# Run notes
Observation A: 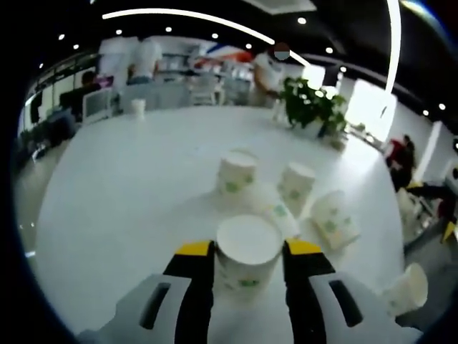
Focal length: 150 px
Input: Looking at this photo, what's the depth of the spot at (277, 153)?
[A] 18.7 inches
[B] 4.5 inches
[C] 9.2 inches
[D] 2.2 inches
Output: [A] 18.7 inches
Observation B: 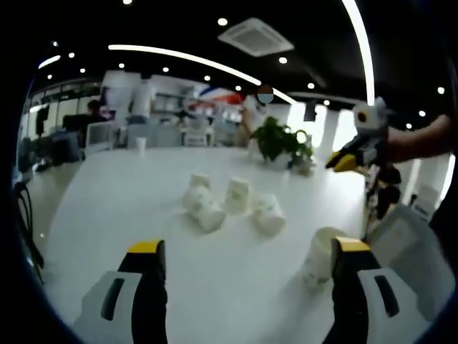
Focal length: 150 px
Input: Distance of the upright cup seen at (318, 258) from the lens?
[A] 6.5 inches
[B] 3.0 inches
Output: [A] 6.5 inches
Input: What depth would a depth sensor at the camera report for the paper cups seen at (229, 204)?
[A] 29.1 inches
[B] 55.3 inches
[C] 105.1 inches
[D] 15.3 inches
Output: [D] 15.3 inches
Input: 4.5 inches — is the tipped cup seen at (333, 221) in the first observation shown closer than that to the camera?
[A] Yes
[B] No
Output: [B] No
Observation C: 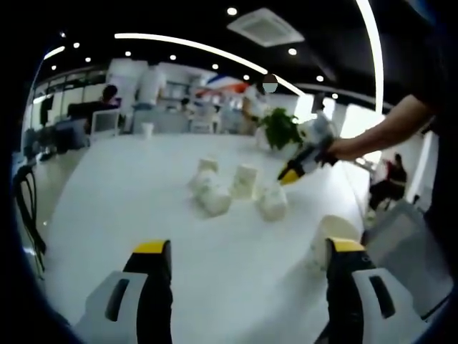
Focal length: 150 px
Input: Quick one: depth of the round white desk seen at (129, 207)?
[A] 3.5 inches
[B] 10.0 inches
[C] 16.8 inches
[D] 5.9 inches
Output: [B] 10.0 inches
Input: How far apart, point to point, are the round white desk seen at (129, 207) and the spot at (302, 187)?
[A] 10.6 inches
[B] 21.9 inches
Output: [B] 21.9 inches
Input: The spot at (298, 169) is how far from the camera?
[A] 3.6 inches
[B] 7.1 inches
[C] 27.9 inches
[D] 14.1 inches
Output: [D] 14.1 inches
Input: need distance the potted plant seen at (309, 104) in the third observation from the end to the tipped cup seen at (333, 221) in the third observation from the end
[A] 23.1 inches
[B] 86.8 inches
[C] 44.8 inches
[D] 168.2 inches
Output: [A] 23.1 inches
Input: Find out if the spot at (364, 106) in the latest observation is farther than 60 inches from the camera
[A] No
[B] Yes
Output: [B] Yes
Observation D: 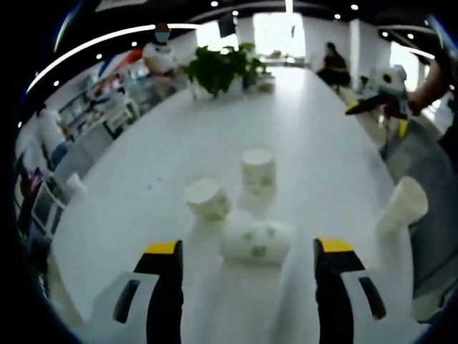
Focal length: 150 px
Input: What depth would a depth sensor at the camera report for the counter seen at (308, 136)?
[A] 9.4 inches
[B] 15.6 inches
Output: [B] 15.6 inches
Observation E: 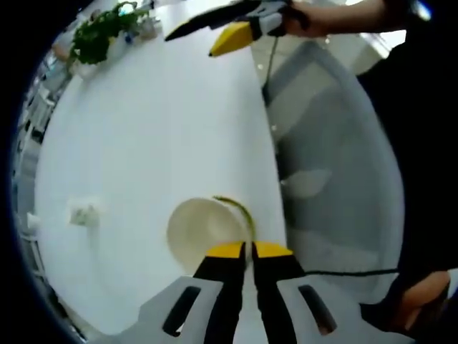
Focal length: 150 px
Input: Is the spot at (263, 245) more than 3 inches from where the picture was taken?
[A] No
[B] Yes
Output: [B] Yes
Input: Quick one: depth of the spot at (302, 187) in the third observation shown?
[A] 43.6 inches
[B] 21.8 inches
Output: [B] 21.8 inches
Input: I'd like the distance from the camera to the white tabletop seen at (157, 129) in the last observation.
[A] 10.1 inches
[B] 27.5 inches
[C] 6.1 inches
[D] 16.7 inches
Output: [A] 10.1 inches
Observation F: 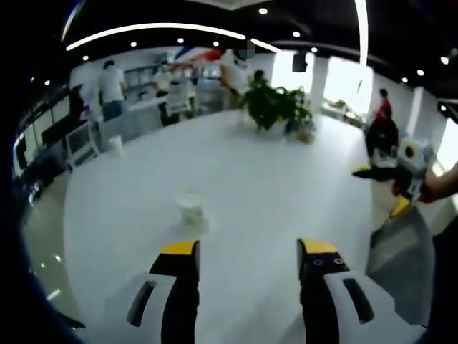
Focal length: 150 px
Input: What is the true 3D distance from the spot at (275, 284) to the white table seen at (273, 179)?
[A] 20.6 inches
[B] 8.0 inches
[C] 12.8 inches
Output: [C] 12.8 inches
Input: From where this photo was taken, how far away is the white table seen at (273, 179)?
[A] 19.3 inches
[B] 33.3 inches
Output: [A] 19.3 inches
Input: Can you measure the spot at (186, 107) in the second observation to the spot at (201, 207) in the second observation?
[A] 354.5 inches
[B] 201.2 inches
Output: [B] 201.2 inches
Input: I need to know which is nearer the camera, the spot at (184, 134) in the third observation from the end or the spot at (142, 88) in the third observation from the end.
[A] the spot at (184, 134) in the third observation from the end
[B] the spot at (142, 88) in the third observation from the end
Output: [A] the spot at (184, 134) in the third observation from the end
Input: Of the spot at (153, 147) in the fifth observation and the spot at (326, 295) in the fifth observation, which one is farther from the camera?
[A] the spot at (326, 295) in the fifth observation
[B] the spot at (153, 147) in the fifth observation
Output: [B] the spot at (153, 147) in the fifth observation
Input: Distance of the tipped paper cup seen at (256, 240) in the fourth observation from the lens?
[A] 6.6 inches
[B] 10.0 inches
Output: [A] 6.6 inches
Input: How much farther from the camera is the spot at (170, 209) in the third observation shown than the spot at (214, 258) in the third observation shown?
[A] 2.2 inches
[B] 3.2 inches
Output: [B] 3.2 inches
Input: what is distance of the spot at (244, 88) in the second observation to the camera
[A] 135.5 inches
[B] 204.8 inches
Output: [B] 204.8 inches
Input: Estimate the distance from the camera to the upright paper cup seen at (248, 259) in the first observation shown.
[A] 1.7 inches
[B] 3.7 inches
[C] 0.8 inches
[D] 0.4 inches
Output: [B] 3.7 inches
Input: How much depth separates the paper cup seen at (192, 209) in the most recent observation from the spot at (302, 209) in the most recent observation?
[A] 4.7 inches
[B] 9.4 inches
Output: [A] 4.7 inches
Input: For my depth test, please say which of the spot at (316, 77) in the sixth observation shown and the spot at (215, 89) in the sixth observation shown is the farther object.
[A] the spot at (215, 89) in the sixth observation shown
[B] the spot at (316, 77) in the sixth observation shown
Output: [B] the spot at (316, 77) in the sixth observation shown
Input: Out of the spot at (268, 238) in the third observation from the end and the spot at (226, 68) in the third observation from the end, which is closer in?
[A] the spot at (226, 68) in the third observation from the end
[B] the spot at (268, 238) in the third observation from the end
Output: [B] the spot at (268, 238) in the third observation from the end
